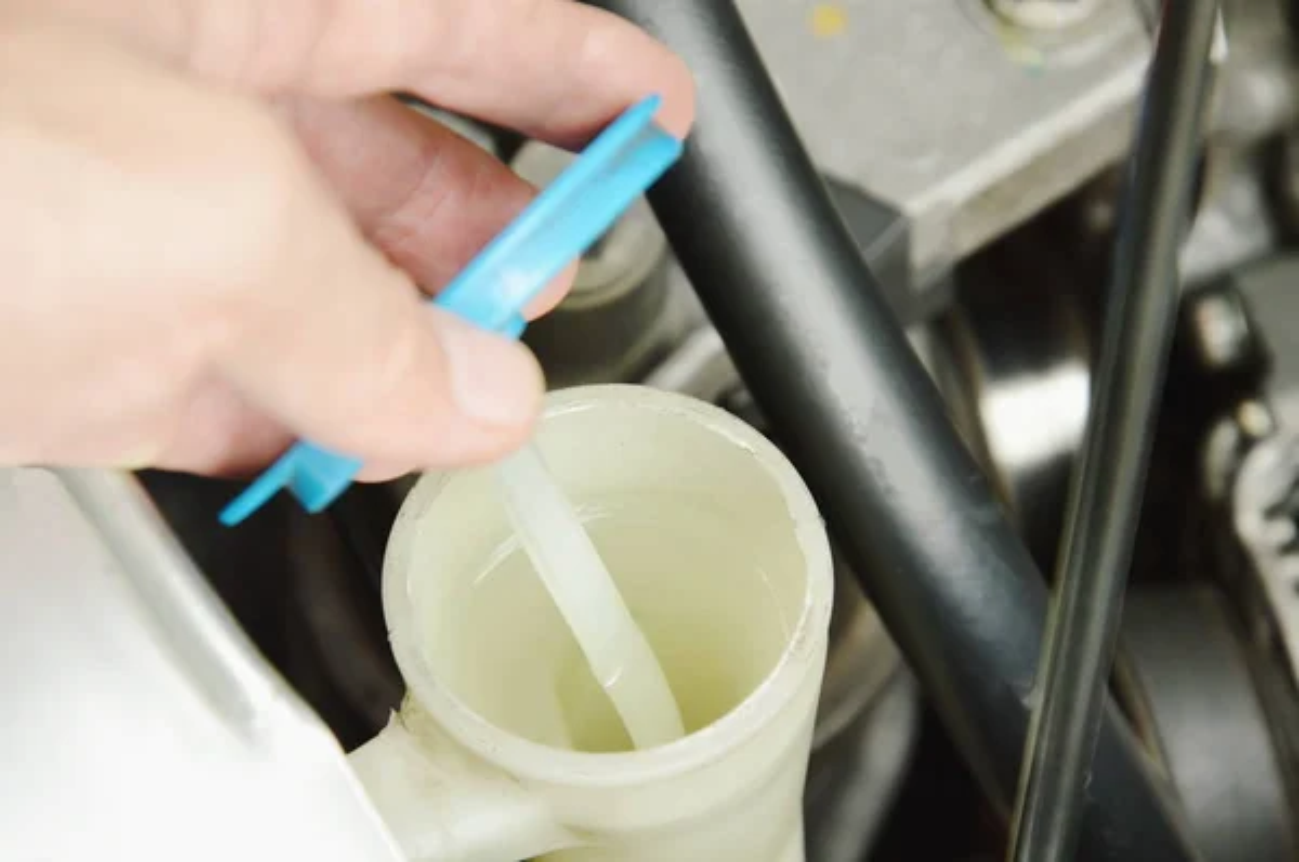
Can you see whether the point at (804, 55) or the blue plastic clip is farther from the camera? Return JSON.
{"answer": "point at (804, 55)"}

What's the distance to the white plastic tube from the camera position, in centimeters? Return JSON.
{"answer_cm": 28.4}

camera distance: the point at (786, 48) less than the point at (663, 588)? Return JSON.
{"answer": false}

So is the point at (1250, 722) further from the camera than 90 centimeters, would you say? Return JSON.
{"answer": false}

